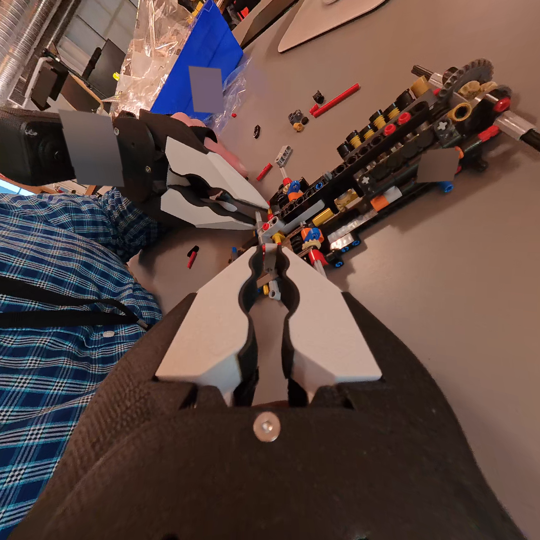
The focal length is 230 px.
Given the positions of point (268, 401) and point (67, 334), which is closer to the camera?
point (268, 401)

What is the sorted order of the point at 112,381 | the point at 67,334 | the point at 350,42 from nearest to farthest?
the point at 112,381 → the point at 67,334 → the point at 350,42

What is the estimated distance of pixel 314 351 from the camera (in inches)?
2.77

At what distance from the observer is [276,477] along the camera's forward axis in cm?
4.2

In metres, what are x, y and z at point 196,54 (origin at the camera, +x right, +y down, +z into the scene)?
(-0.149, -0.439, 0.462)

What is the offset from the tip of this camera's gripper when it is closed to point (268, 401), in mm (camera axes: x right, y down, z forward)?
(-1, 107, 7)

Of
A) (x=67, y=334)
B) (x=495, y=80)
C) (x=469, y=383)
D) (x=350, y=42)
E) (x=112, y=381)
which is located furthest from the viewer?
(x=350, y=42)

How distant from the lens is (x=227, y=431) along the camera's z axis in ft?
0.159

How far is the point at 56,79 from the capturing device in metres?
1.445

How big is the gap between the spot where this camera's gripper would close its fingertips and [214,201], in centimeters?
11.6

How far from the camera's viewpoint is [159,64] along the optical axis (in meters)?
0.482

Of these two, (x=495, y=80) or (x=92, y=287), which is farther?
(x=92, y=287)

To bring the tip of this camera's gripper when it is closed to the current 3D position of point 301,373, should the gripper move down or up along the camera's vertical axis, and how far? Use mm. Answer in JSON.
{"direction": "down", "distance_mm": 47}

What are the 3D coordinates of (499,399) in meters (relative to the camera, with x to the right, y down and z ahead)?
(0.091, 0.052, 0.090)

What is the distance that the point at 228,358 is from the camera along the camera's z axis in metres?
0.068

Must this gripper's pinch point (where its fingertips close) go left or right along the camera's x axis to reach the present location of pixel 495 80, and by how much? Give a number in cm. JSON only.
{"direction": "right", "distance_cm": 13.3}

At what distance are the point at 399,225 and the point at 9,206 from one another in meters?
0.442

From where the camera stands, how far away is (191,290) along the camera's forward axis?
11.50 inches

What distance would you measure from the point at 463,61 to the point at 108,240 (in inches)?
18.79

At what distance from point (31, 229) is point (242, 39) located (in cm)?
65.8

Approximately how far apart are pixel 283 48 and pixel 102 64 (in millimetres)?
6749

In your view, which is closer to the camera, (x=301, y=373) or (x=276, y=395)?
(x=301, y=373)

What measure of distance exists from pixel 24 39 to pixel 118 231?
689.5 cm

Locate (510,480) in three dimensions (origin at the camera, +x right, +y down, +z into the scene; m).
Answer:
(0.087, 0.076, 0.082)

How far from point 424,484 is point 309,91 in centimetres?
34.3

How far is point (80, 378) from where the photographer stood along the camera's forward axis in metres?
0.197

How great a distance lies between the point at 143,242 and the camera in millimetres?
438
